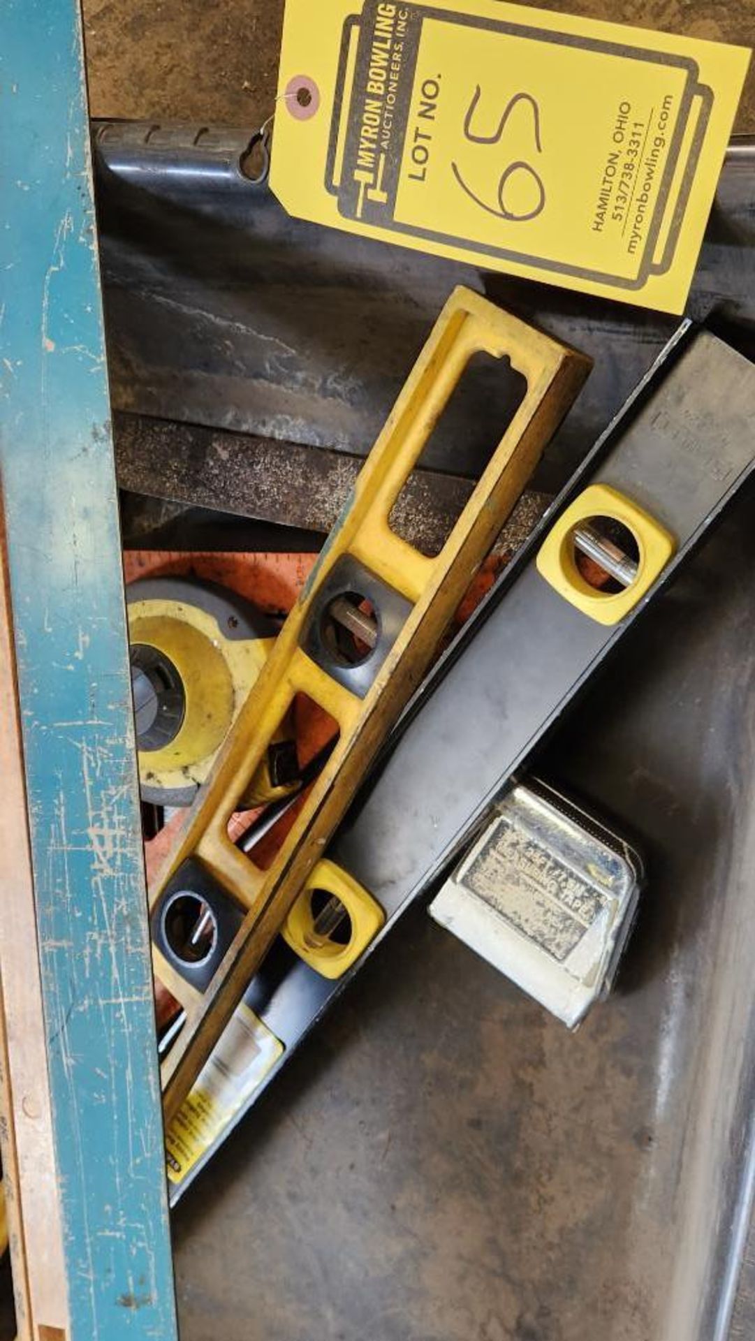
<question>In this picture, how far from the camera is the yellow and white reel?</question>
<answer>Estimated at 687 mm.</answer>
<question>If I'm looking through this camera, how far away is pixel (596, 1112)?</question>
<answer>Roughly 695 mm.</answer>
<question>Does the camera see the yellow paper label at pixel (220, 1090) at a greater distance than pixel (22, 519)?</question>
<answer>Yes</answer>
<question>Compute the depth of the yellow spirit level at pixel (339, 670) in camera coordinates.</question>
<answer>Its depth is about 625 mm.</answer>
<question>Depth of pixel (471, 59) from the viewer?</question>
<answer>About 552 mm from the camera.</answer>
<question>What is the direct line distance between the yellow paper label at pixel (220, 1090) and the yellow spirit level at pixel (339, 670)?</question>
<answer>About 183 mm apart.</answer>
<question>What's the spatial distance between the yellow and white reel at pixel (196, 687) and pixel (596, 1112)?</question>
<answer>It comes to 232 mm.</answer>
